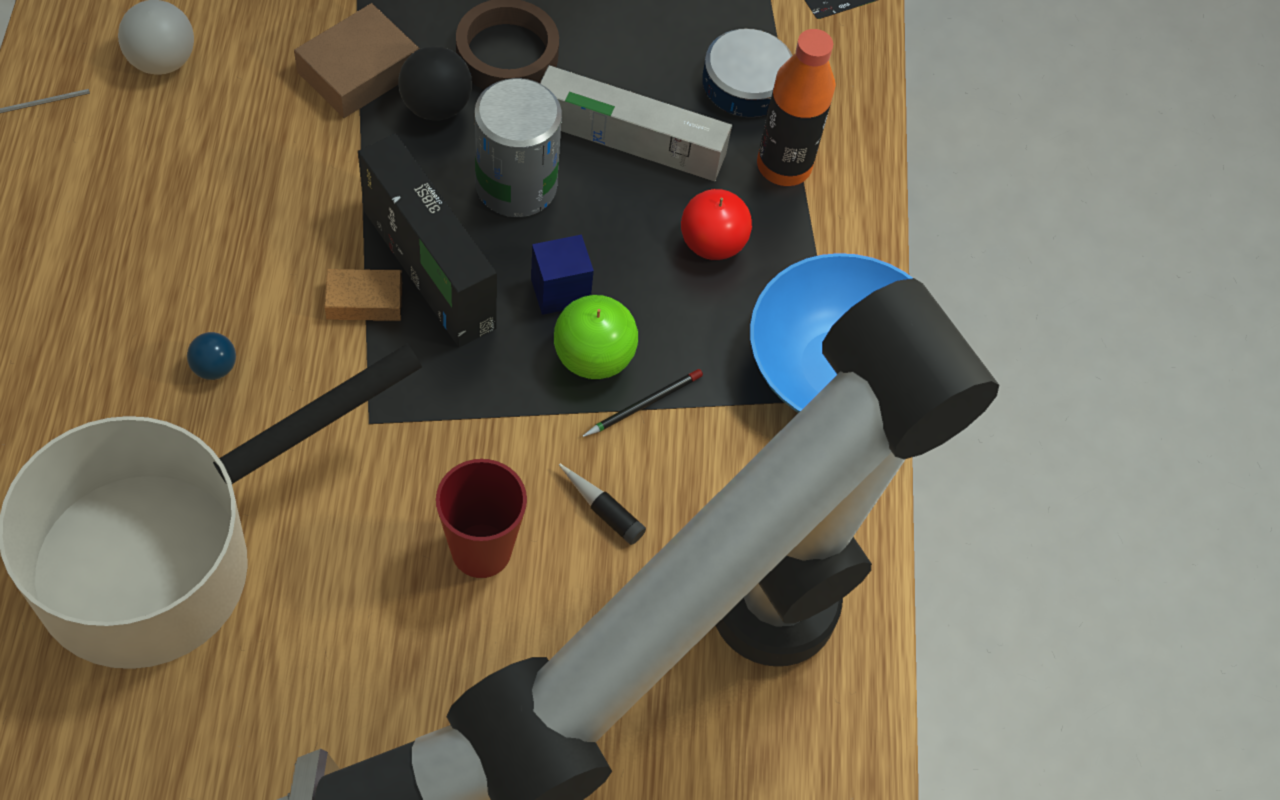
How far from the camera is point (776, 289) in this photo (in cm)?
145.9

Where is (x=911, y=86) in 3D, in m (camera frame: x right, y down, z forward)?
(0.387, -0.447, 2.417)

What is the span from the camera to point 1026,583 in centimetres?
205.2

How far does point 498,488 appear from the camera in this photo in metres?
1.32

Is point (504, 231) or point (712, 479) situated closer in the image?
point (712, 479)

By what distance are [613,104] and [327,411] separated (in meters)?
0.43

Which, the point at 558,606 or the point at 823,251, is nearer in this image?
the point at 558,606

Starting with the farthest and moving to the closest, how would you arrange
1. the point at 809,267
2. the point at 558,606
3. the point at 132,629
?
the point at 809,267 > the point at 558,606 > the point at 132,629

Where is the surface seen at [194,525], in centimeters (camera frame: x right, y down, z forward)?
(-35.5, 10.0, 135.0)

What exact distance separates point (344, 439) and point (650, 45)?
1.665 feet

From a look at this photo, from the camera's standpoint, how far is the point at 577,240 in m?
1.45

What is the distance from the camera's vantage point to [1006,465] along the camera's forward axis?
2129mm

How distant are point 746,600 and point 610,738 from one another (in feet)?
0.49

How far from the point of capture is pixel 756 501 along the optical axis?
1.05 m

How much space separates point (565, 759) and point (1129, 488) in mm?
1258

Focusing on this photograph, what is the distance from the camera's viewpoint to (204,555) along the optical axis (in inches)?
52.69

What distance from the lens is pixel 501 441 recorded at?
141.3cm
